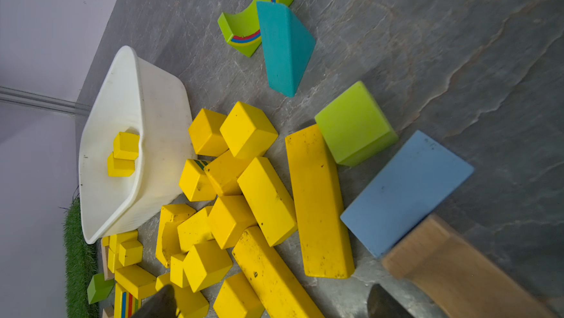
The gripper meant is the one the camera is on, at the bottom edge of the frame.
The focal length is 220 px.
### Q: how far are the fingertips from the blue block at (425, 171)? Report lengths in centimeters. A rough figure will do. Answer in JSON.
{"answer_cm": 9}

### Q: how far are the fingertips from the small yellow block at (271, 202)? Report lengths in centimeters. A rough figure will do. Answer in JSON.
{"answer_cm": 8}

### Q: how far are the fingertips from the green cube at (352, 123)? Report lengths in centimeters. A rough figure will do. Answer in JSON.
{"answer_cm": 9}

